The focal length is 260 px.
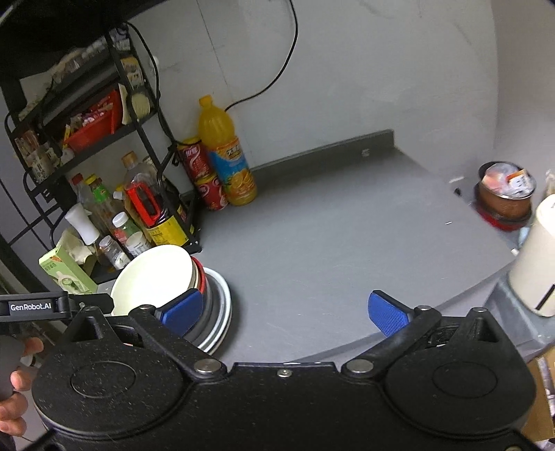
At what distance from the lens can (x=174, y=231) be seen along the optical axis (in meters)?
0.524

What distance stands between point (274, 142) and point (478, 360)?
0.671m

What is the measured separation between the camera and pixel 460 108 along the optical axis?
663mm

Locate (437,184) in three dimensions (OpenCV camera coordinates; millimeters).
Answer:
(359, -106, 525)

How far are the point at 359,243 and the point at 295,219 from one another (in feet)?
0.525

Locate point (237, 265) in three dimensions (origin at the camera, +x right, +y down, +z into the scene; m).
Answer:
(-0.095, 0.072, 0.500)

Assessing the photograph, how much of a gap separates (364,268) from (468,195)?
84.1 cm

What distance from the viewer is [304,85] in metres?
0.573

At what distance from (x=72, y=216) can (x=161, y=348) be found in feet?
2.030

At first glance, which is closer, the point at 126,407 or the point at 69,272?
the point at 126,407

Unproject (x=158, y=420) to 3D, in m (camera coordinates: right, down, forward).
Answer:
(-0.025, 0.037, 0.035)

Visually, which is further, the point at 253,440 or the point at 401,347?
the point at 401,347

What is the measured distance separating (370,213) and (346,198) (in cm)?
7.8

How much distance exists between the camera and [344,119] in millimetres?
648

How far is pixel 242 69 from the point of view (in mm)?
521

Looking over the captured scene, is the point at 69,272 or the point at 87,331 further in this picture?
the point at 69,272

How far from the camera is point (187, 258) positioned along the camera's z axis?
352 millimetres

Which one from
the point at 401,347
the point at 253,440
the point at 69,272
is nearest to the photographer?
the point at 253,440

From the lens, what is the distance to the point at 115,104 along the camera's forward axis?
36.5 centimetres

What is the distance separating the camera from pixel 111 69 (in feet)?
1.386

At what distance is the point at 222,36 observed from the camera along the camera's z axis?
459mm

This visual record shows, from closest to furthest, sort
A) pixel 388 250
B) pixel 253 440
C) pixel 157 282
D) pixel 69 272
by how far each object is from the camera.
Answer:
pixel 253 440 < pixel 157 282 < pixel 388 250 < pixel 69 272

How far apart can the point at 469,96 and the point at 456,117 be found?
0.325 feet
